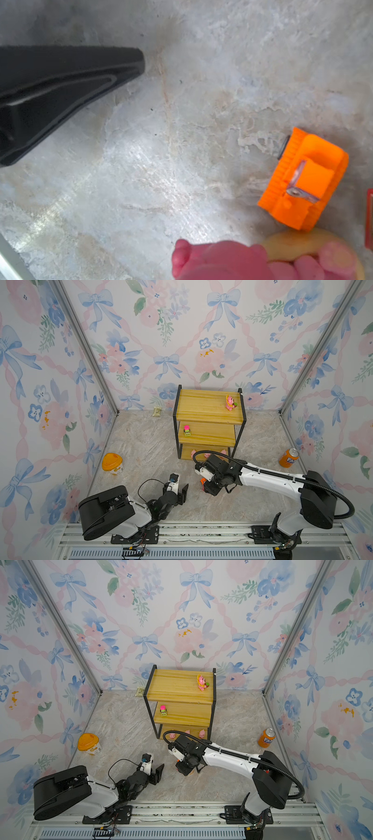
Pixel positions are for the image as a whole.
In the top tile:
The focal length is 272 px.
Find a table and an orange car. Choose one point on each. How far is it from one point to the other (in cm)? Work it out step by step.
Table: at (231, 52), depth ≈ 14.2 cm
Orange car: at (303, 178), depth ≈ 11.2 cm
Gap in the image plane ≈ 6.7 cm
Depth gap = 14.2 - 11.2 = 3.0 cm
Total distance = √(gap in the image plane² + depth gap²) = √(6.7² + 3.0²) = 7.3 cm
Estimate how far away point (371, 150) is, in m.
0.138
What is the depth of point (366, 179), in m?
0.140
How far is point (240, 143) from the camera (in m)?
0.148
